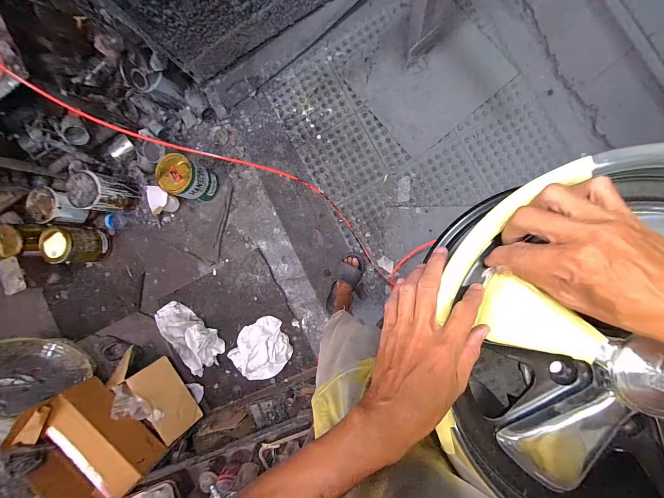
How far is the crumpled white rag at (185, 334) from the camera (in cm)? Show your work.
Edges: (167, 303), (215, 364)
Physical size ~ 36.6 cm
Apparent size = sqrt((215 - 167)**2 + (364 - 303)**2) = 78 px
Focal length ~ 300 px
Distance = focal length * physical size / apparent size = 300 * 36.6 / 78 = 140.8 cm
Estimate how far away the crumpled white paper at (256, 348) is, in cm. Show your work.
Edges: (231, 361), (281, 320)
Physical size ~ 29.1 cm
Apparent size = sqrt((281 - 231)**2 + (361 - 320)**2) = 65 px
Distance = focal length * physical size / apparent size = 300 * 29.1 / 65 = 134.3 cm
